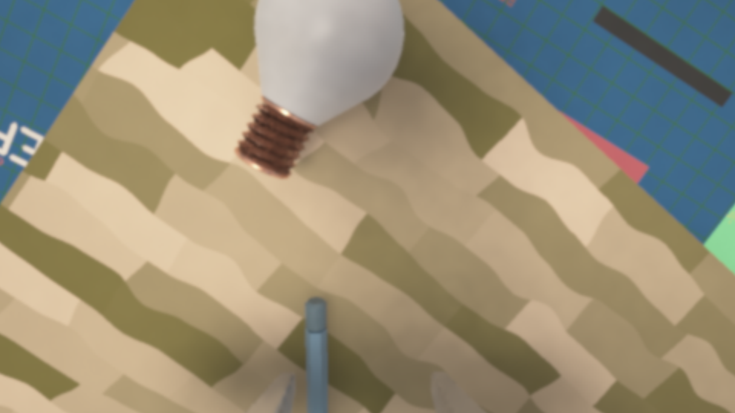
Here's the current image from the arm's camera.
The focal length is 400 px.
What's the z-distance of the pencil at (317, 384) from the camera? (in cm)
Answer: 13.9
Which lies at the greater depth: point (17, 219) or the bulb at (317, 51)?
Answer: point (17, 219)
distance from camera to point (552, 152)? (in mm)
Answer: 130
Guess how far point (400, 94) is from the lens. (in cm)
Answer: 12.5
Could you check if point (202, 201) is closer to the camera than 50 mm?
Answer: no
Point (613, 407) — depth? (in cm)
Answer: 15.3
